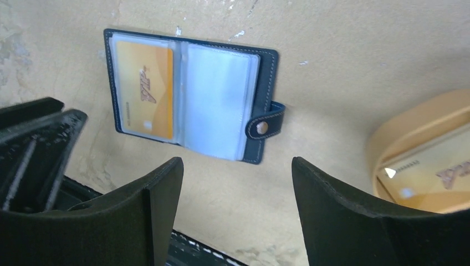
Straight-line range from the fingertips to the tan credit card seen at (144,72): 13.2cm.
